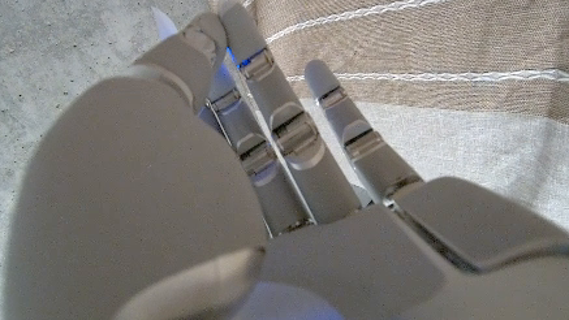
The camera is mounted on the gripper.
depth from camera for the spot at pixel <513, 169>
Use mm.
465 mm
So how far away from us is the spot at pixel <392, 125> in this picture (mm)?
581 mm
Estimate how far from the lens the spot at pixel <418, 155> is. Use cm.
57.9 cm
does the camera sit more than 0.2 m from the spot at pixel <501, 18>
yes
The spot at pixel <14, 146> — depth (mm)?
540 mm
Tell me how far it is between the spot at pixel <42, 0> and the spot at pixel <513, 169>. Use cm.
86.9 cm
